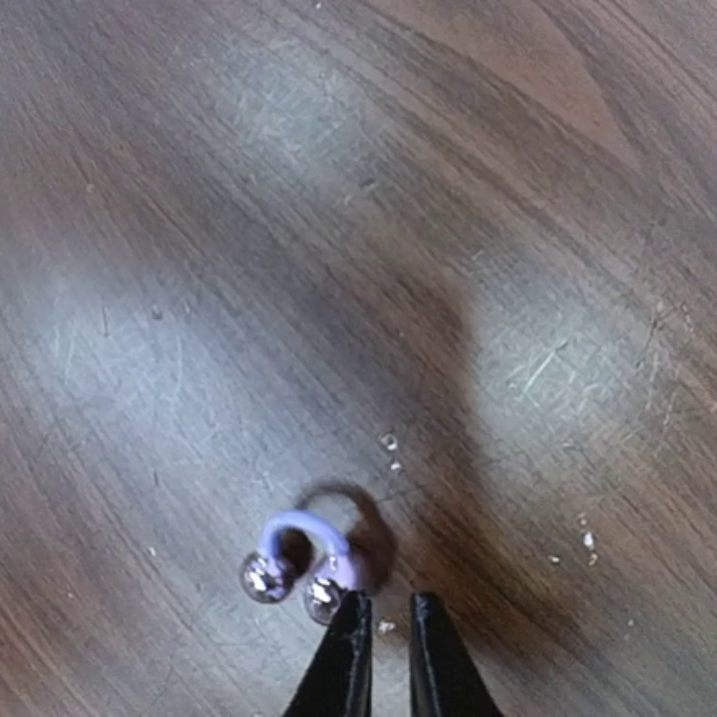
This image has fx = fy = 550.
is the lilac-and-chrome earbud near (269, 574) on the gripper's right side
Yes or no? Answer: no
